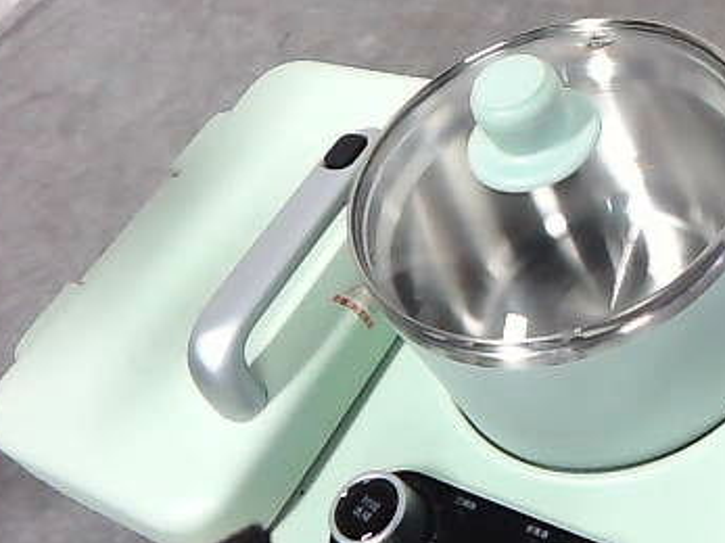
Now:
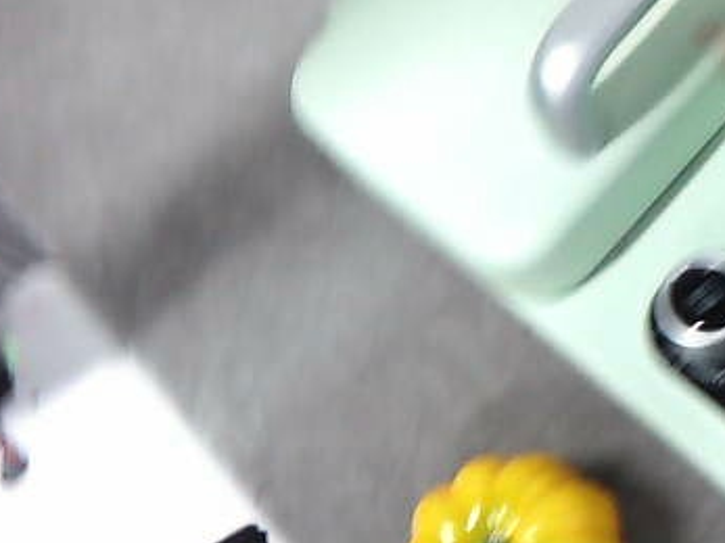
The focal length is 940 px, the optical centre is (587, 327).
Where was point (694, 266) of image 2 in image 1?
[356, 481]
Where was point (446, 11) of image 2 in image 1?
[123, 325]
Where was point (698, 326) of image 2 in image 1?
[369, 535]
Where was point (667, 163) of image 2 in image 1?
[328, 408]
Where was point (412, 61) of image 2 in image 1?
[95, 371]
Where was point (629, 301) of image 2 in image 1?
[313, 531]
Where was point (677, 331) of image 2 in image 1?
out of view
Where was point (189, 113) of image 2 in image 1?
out of view
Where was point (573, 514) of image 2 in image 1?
out of view
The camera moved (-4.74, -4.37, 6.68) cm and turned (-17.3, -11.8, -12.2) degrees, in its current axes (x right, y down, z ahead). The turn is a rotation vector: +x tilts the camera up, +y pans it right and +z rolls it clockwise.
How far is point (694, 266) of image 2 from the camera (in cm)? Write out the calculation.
In image 1: (356, 481)
Lens distortion: small
Corrected for the turn = (356, 481) rotated by (17.3, 11.8, 12.2) degrees = (557, 165)
Disparity in x = 557 − 694 = -137 px
Pixels from centre = 557 − 587 = -30 px
Depth = (focal length × move right − pixels from centre × move ahead) / disparity = (940 × (-4.74) − (-30) × 6.68) / (-137) = (-4455.6 − (-200.4)) / (-137) = -4255.2 / (-137) = 31.1 cm
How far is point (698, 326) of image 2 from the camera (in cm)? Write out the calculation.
In image 1: (369, 535)
Lens distortion: small
Corrected for the turn = (369, 535) rotated by (17.3, 11.8, 12.2) degrees = (561, 219)
Disparity in x = 561 − 698 = -137 px
Pixels from centre = 561 − 587 = -26 px
Depth = (focal length × move right − pixels from centre × move ahead) / disparity = (940 × (-4.74) − (-26) × 6.68) / (-137) = (-4455.6 − (-173.68)) / (-137) = -4281.92 / (-137) = 31.3 cm
